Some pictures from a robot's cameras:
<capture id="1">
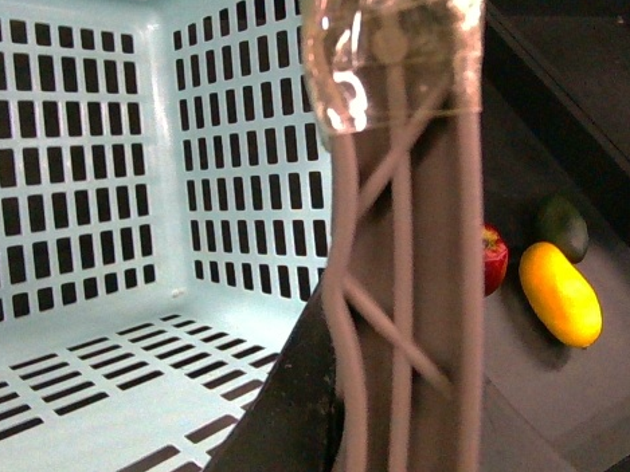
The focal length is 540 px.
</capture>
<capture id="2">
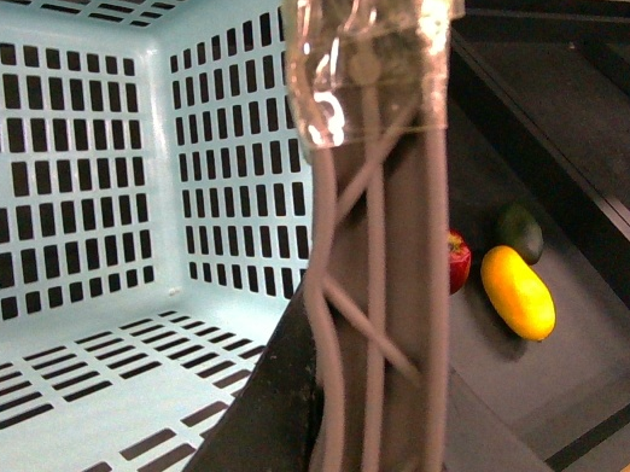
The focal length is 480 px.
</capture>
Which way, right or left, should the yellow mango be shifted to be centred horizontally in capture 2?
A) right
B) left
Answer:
B) left
